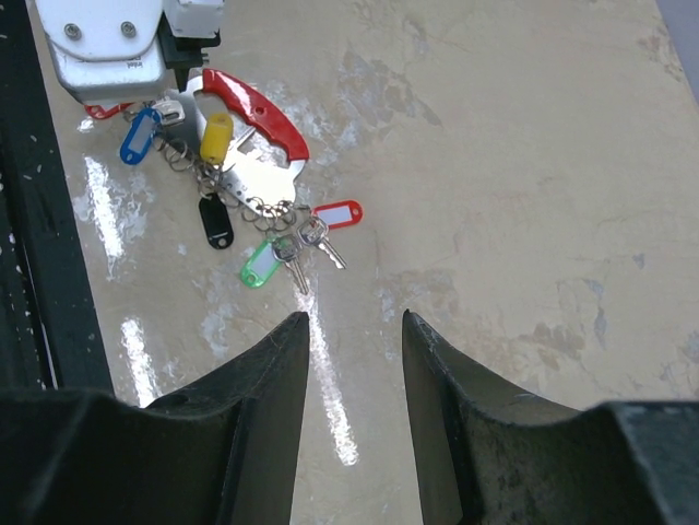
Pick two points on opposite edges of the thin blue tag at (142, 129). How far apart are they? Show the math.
True size ≈ 4.8 cm
Opposite edges: (128, 163), (152, 109)
Size in the image = sqrt((152 - 128)^2 + (163 - 109)^2) = 59 px
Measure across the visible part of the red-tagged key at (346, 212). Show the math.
True size ≈ 3.9 cm
Opposite edges: (320, 218), (362, 210)
Size in the image = sqrt((362 - 320)^2 + (218 - 210)^2) = 43 px
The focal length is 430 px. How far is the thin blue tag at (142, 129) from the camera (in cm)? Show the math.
Depth = focal length * true size / size in the image = 430 * 4.8 / 59 = 35.0 cm
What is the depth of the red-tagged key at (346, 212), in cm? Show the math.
Depth = focal length * true size / size in the image = 430 * 3.9 / 43 = 39.0 cm
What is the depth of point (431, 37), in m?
0.450
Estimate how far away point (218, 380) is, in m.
0.087
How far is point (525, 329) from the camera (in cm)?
41.6
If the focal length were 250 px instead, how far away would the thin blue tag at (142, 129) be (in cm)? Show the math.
Depth = focal length * true size / size in the image = 250 * 4.8 / 59 = 20.3 cm
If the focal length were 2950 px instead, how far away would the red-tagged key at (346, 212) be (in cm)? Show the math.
Depth = focal length * true size / size in the image = 2950 * 3.9 / 43 = 267.6 cm
